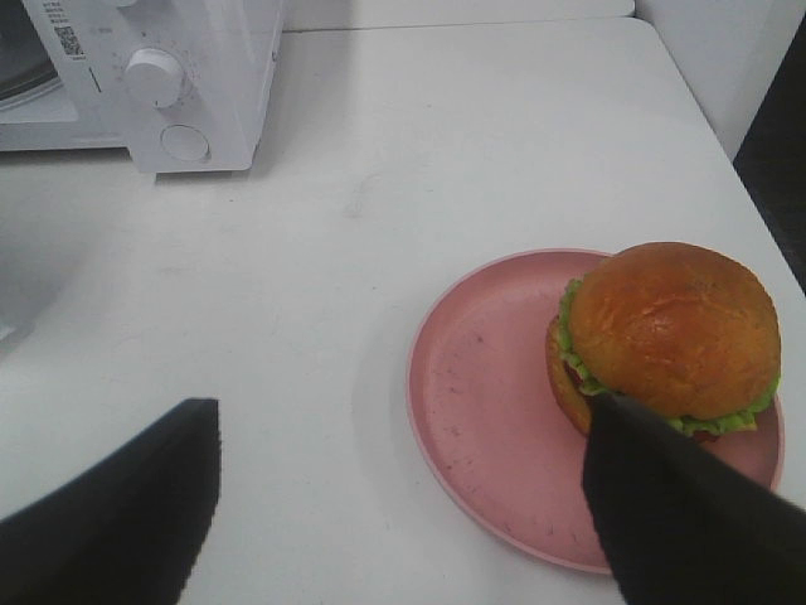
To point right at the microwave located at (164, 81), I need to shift 15.6 cm to the left and 4.4 cm up.
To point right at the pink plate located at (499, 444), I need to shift 5.9 cm to the right and 14.5 cm down.
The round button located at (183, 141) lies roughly 43.2 cm from the fingertips.
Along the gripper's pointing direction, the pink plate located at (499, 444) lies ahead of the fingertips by 20.2 cm.
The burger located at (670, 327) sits 21.2 cm from the gripper's fingertips.
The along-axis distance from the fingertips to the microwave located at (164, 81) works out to 35.6 cm.
